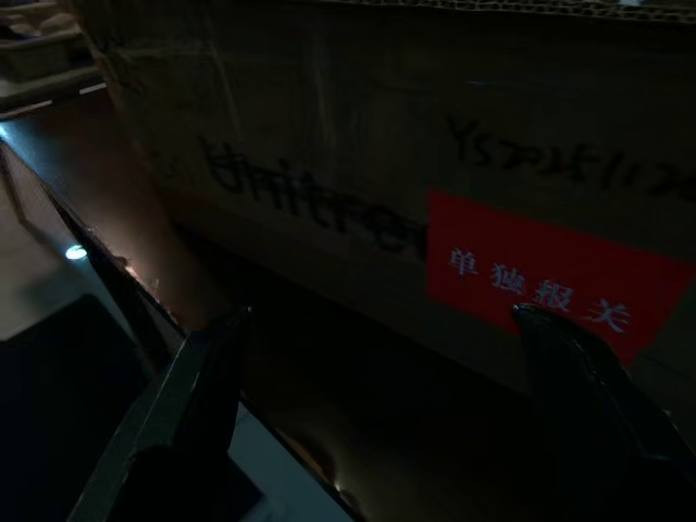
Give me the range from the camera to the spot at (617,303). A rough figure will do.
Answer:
13 cm
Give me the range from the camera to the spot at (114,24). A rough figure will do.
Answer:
21 cm
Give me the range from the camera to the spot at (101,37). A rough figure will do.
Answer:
23 cm
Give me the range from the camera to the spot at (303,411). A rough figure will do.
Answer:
20 cm
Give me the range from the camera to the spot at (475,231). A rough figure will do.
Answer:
15 cm
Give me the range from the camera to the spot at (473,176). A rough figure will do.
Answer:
14 cm
